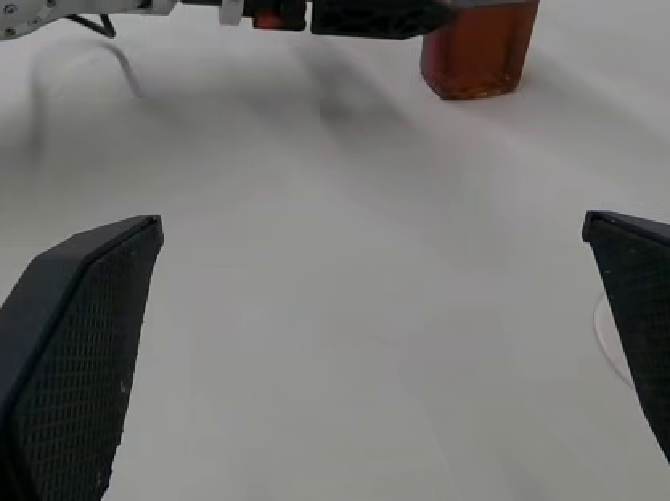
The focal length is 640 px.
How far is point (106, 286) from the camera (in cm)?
7.9
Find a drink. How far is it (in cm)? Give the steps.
Position in the image: (474, 58)
Edge pixels: (423, 58), (527, 46)
Size in pixels = sqrt((527 - 423)**2 + (58 - 46)**2) = 105 px
Real size ~ 6.1 cm
Depth = focal length * real size / size in pixels = 640 * 6.1 / 105 = 37.2 cm
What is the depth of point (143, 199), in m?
0.32
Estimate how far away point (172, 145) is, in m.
0.36
